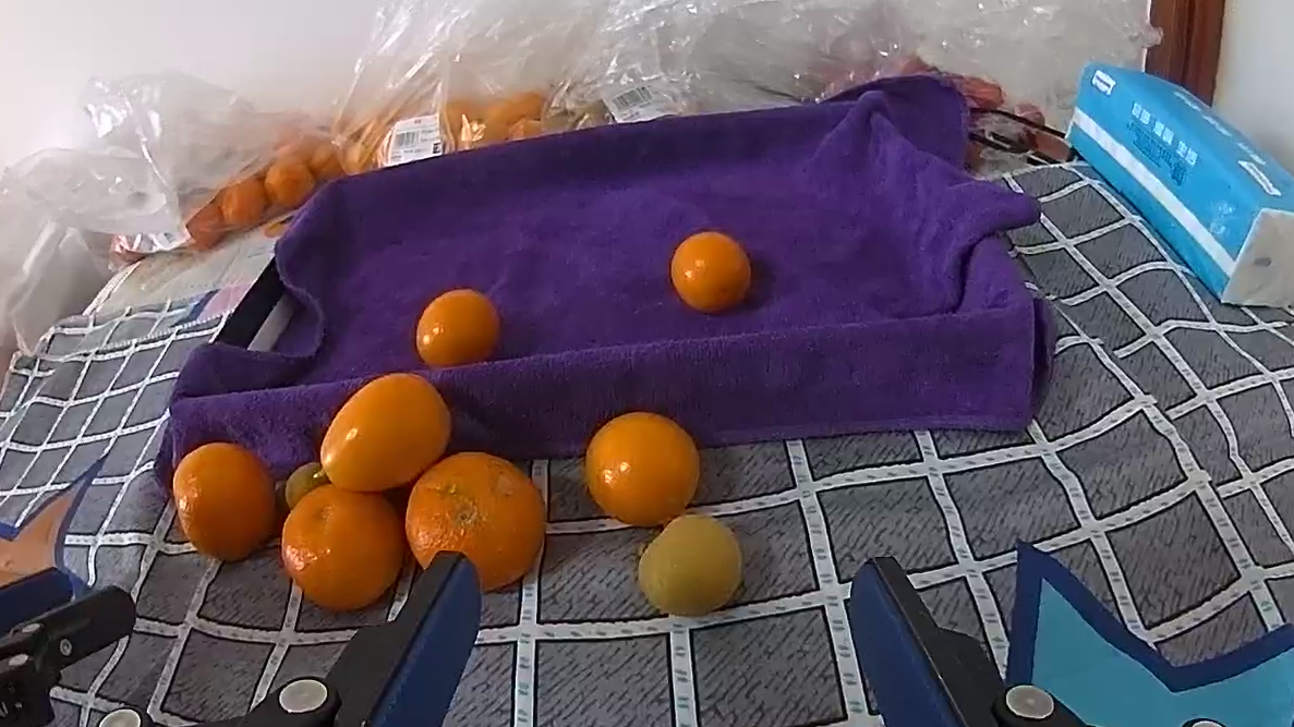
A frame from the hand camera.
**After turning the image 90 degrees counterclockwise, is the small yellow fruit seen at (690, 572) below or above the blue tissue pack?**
below

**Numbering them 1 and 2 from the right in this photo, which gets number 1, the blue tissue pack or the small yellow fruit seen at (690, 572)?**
the blue tissue pack

